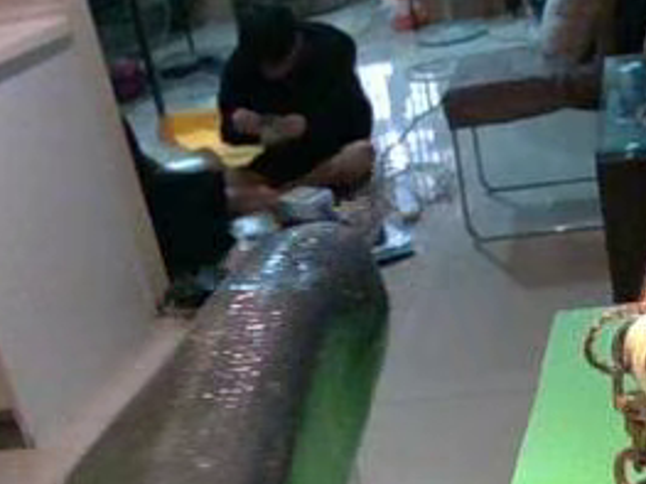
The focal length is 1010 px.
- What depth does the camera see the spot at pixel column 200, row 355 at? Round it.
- roughly 7 centimetres
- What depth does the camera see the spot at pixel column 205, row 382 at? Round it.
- roughly 7 centimetres
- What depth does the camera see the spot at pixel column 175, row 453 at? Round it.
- roughly 7 centimetres
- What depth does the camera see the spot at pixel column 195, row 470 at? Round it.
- roughly 6 centimetres
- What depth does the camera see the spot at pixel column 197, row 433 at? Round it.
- roughly 7 centimetres
